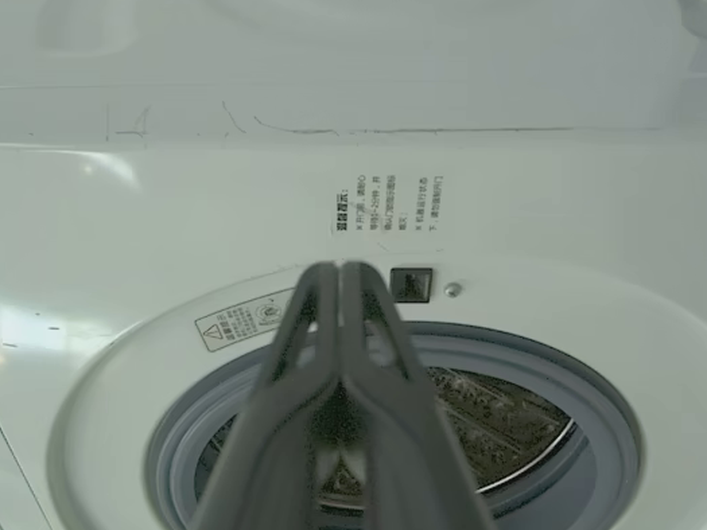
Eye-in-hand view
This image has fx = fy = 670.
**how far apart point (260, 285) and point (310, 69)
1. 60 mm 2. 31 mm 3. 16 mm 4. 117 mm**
4.

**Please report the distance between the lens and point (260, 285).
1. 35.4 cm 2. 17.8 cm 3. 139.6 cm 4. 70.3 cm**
1.

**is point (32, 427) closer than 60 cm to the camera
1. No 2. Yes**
2.

